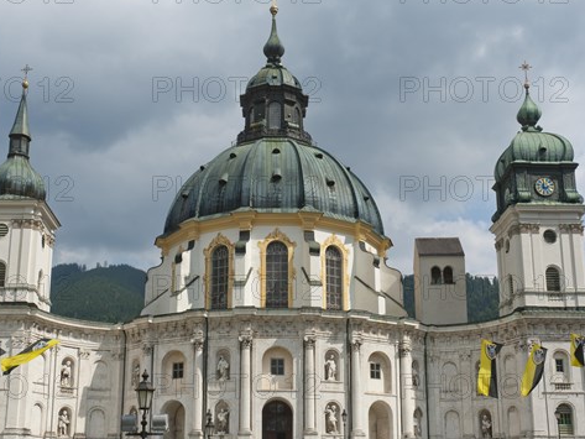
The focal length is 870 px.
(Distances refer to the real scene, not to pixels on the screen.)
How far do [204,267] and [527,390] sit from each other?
25534 millimetres

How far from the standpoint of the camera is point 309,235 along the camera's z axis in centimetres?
6617

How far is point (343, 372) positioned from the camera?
61.3 meters

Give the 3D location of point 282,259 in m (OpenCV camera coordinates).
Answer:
(-0.76, 3.01, 66.24)

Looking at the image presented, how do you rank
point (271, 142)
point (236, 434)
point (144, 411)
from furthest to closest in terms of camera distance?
point (271, 142)
point (236, 434)
point (144, 411)

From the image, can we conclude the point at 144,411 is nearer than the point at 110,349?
Yes

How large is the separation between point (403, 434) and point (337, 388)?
636 cm

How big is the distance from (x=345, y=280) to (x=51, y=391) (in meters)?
23.3

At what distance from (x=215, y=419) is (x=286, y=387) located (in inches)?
210

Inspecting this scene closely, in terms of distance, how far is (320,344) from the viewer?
61097mm

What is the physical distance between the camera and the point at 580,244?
6511cm

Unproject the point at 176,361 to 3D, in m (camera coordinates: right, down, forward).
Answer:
(-8.50, 10.40, 63.42)

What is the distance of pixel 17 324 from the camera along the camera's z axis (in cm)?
6079

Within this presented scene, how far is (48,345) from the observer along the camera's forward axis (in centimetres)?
5717

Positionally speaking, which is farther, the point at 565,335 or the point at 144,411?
the point at 565,335

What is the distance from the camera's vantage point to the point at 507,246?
67879 millimetres

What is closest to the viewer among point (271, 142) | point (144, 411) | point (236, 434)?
point (144, 411)

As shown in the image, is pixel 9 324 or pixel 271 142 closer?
pixel 9 324

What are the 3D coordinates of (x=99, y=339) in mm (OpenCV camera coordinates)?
(-14909, 9271, 66911)

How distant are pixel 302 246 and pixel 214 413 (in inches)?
564

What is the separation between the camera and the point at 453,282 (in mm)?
74368

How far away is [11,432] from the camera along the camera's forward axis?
5815 cm

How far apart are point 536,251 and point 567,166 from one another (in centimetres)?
725
